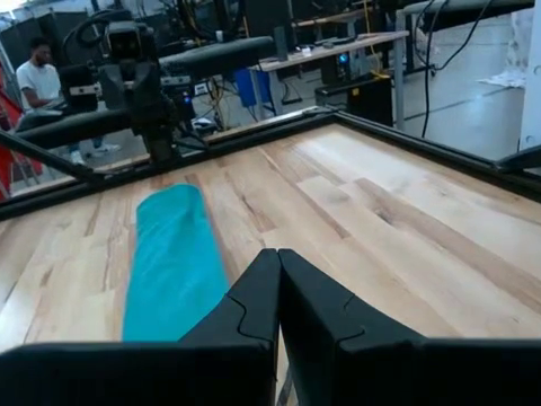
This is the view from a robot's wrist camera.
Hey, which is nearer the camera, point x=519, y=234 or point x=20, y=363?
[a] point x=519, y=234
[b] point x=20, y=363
b
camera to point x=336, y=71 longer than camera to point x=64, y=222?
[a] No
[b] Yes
b
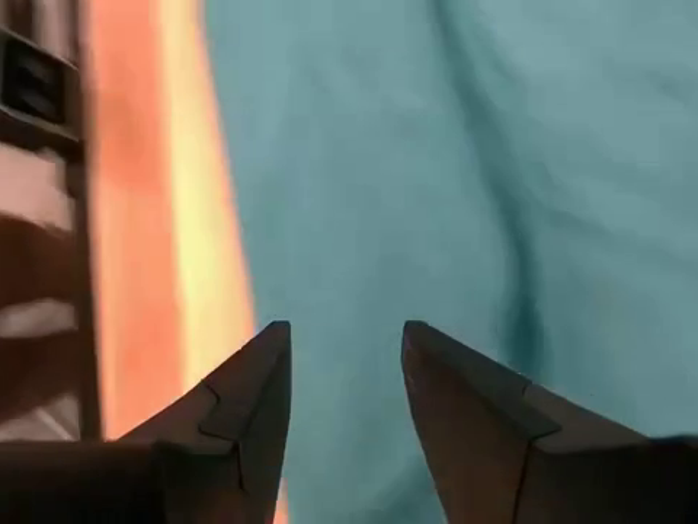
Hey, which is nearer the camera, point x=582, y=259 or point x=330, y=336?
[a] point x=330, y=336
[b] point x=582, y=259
b
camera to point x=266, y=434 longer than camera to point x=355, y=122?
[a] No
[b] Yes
a
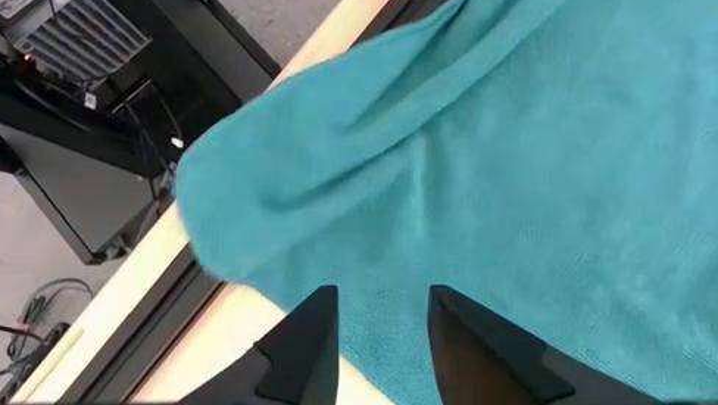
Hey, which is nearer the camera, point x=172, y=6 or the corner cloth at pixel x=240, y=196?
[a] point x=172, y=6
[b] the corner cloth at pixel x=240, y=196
b
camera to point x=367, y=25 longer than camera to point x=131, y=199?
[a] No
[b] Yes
a
